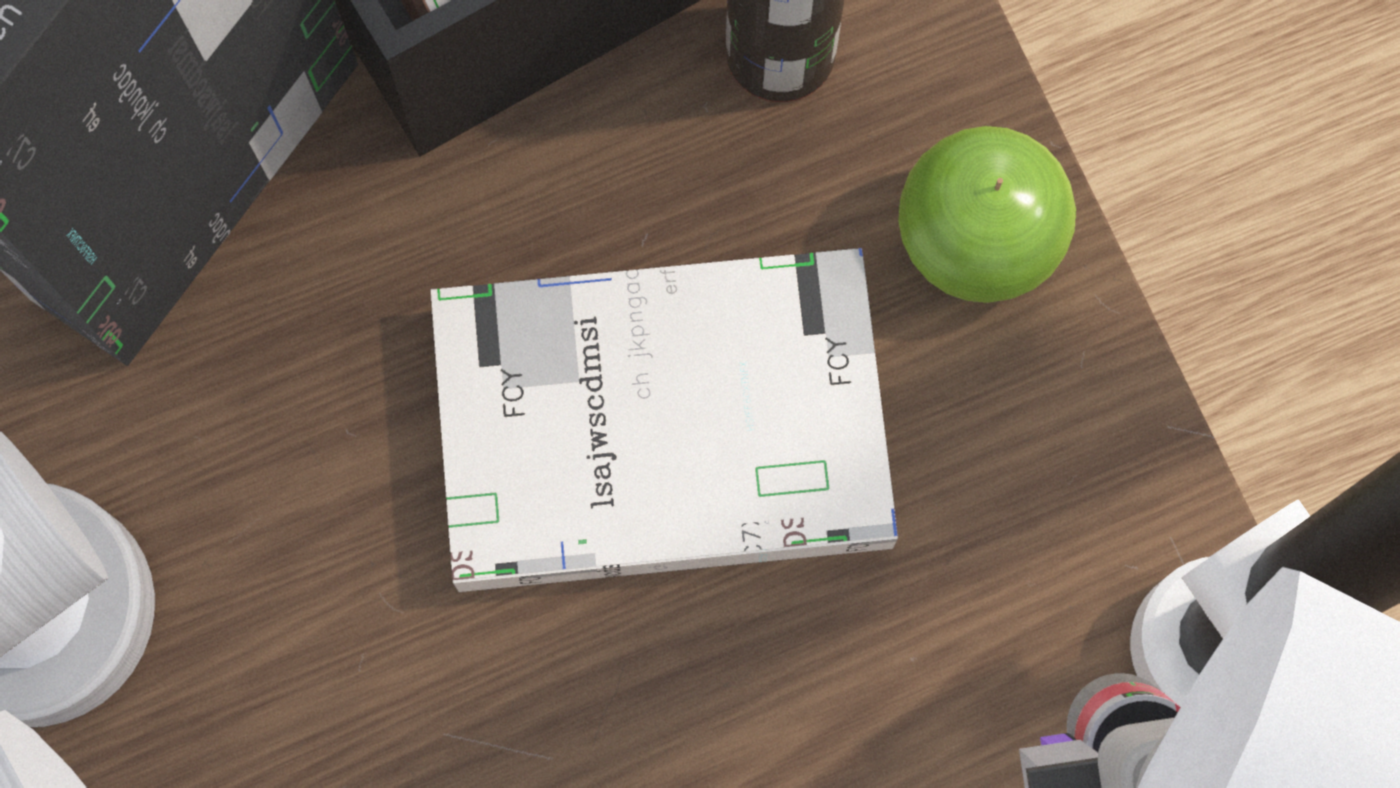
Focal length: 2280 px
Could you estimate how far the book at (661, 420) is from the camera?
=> From the lens, the book at (661, 420) is about 102.8 centimetres away.
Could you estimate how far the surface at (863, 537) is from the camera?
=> From the lens, the surface at (863, 537) is about 101.5 centimetres away.
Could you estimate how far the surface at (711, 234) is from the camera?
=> From the lens, the surface at (711, 234) is about 107.7 centimetres away.
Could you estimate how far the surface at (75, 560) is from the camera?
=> From the lens, the surface at (75, 560) is about 89.5 centimetres away.
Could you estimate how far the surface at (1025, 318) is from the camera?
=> From the lens, the surface at (1025, 318) is about 106.7 centimetres away.
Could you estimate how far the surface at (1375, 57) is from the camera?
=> From the lens, the surface at (1375, 57) is about 210.9 centimetres away.
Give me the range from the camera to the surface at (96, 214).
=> From the viewpoint of this photo, the surface at (96, 214) is 93.2 centimetres away.
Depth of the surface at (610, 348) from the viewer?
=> The depth of the surface at (610, 348) is 103.6 centimetres.
